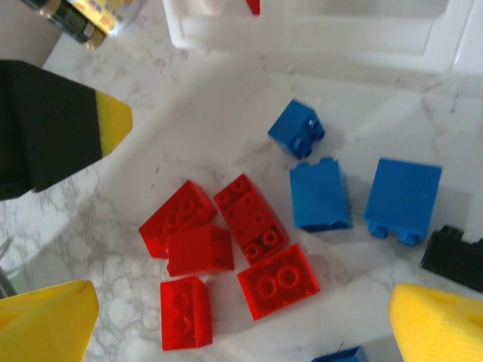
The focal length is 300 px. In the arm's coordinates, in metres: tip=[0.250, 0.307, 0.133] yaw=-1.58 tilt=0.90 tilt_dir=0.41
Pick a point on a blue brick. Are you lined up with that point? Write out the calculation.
Blue brick: at (297, 128)
Where the gripper would land if it went straight down: (327, 298)
Gap right in the image: about -0.002 m
Gap up in the image: about 0.109 m
Image right, in the arm's axes = (cos(yaw), sin(yaw)) = (cos(-1.58), sin(-1.58)) = (-0.009, -1.000)
Image up, in the arm's axes = (-sin(yaw), cos(yaw)) = (1.000, -0.009)
Move = gap right * image right + gap up * image up = -0.002 * (-0.009, -1.000) + 0.109 * (1.000, -0.009) = (0.109, 0.001) m
Goal = tip + move = (0.250, 0.307) + (0.109, 0.001) = (0.359, 0.308) m
Distance to move = sqrt(0.109^2 + 0.001^2) = 0.109 m
Lined up (within 0.02 m)? 0.109 >= 0.02, so no
